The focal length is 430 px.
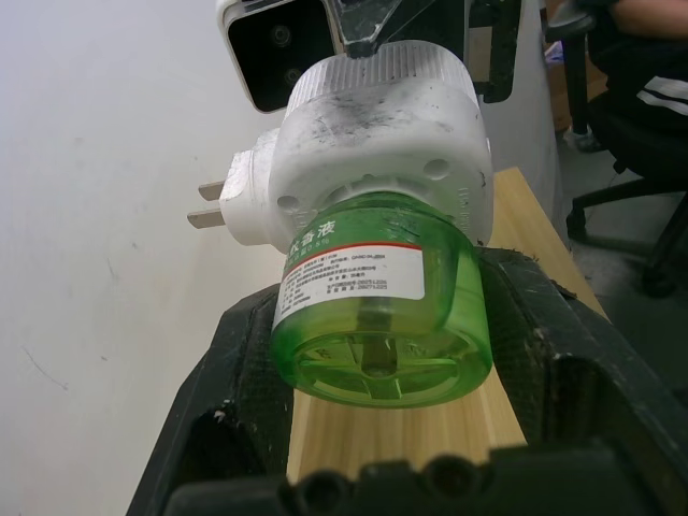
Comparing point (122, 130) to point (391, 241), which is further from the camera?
point (122, 130)

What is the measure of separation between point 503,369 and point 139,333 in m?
0.292

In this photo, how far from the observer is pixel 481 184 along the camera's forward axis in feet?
0.296

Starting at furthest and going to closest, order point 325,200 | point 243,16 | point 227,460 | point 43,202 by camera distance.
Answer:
point 43,202 > point 243,16 > point 325,200 > point 227,460

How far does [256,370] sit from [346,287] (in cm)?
2.0

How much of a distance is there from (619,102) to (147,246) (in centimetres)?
99.5

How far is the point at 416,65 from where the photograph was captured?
95 millimetres

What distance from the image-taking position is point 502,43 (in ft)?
0.426

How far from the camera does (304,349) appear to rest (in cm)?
7.1

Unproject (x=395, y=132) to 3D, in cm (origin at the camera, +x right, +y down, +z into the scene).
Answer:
(1.0, -2.4, 8.2)

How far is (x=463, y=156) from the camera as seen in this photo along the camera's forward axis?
0.274 ft

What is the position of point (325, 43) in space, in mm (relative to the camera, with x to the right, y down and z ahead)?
(-7, -73, 143)

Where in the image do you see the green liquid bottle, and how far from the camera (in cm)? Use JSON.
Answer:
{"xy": [376, 305], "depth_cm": 6.5}

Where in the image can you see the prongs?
[206, 217]

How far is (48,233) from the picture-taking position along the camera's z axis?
0.254 meters

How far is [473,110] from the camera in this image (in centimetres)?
9.2

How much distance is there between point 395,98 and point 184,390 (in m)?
0.068

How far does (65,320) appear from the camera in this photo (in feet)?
0.829

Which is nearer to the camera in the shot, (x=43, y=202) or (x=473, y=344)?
(x=473, y=344)
